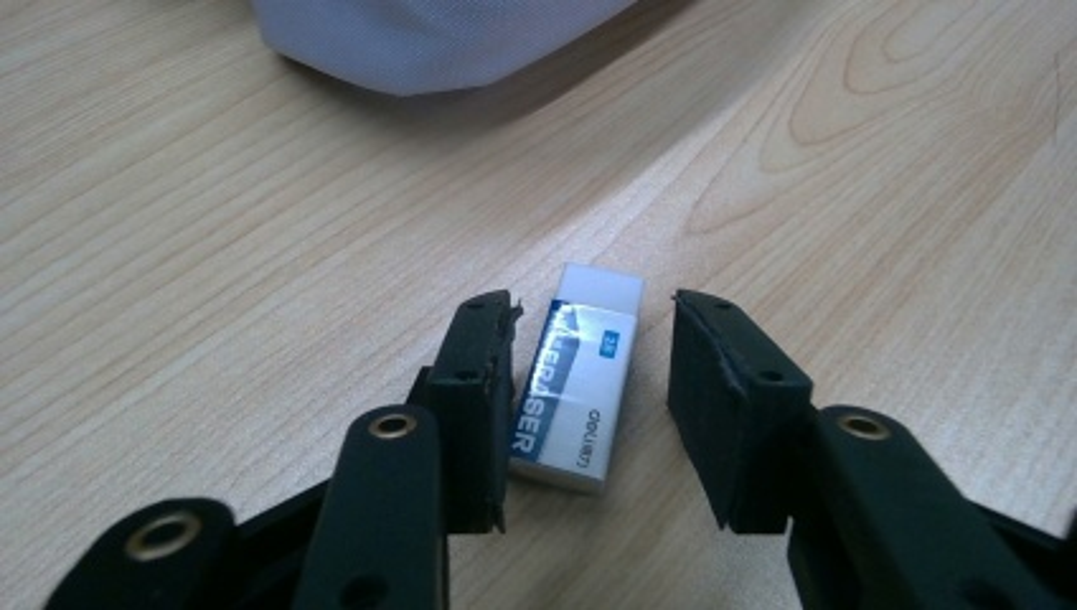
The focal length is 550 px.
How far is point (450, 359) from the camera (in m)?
0.08
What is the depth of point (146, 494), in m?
0.10
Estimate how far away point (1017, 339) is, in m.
0.12
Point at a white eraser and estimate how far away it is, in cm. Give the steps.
Pixel: (577, 374)
Edges: (552, 485), (599, 271)
Size in pixels = sqrt((599 - 552)^2 + (485 - 271)^2) = 219 px
True size: about 4.5 cm
Depth = focal length * true size / size in pixels = 550 * 4.5 / 219 = 11.3 cm
